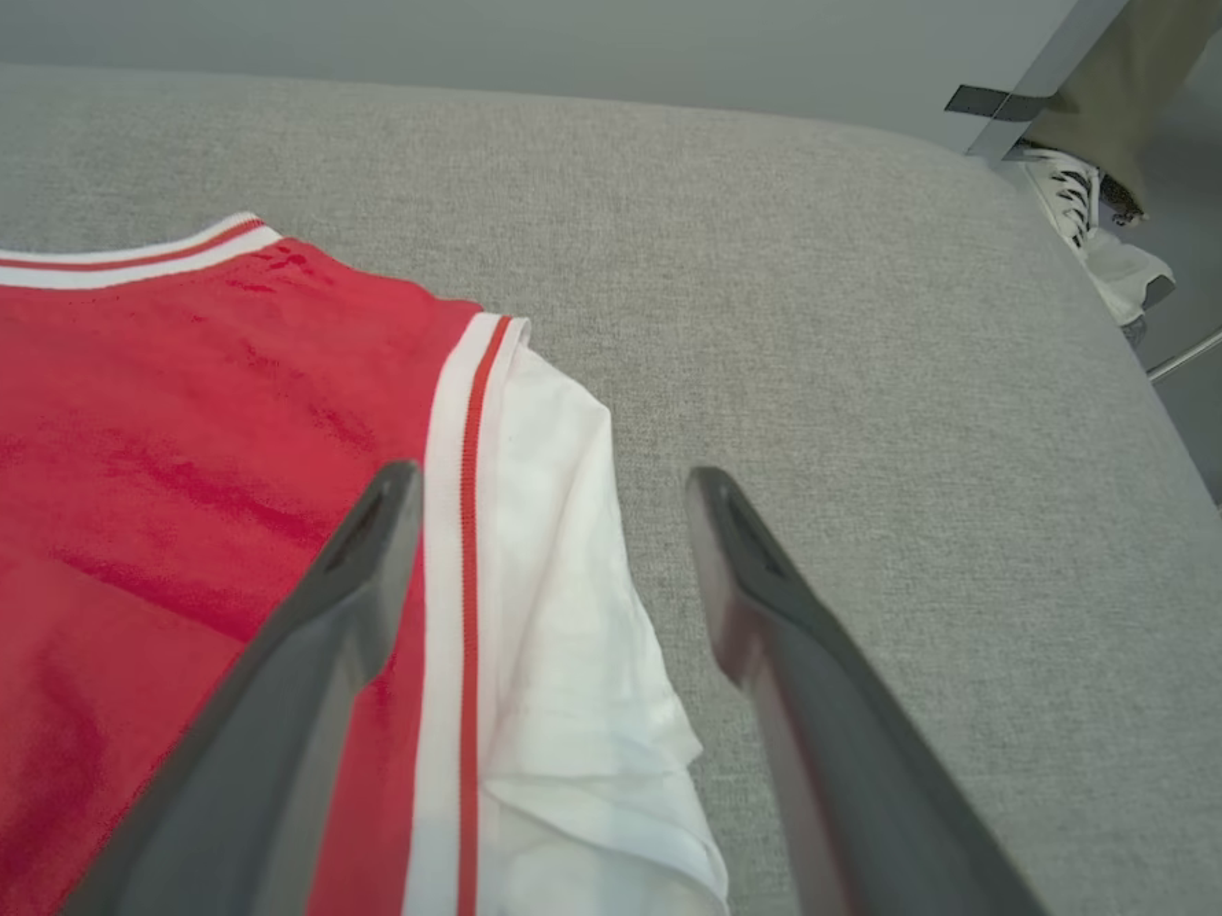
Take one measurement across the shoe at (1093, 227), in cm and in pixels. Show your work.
Actual size ≈ 17.3 cm
Edges: (1033, 147), (1152, 305)
Size in pixels = √((1152 - 1033)² + (305 - 147)²) = 198 px
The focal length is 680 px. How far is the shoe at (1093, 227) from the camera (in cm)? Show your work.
Distance from the camera = focal length · actual size / size in pixels = 680 · 17.3 / 198 = 59.4 cm
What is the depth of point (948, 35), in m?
0.421
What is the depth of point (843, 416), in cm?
21.6
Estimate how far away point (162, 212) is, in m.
0.228
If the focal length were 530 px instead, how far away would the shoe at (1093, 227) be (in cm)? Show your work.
Distance from the camera = focal length · actual size / size in pixels = 530 · 17.3 / 198 = 46.3 cm
